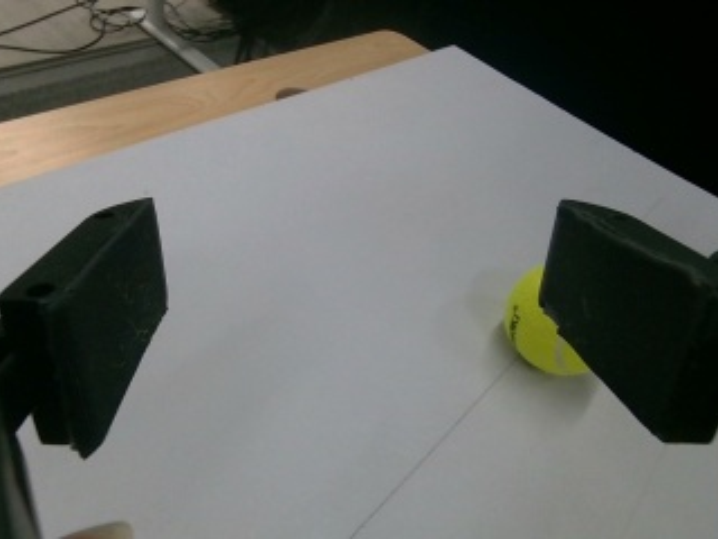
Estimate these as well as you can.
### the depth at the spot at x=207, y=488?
21.7 cm

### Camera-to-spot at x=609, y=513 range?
26.0 cm

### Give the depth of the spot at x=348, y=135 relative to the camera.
44.0 cm

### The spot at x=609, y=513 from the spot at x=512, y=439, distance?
5.7 cm

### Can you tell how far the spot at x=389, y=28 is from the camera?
141.0 cm

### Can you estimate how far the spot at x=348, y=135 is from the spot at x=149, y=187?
18.5 cm

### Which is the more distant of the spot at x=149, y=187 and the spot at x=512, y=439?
the spot at x=149, y=187

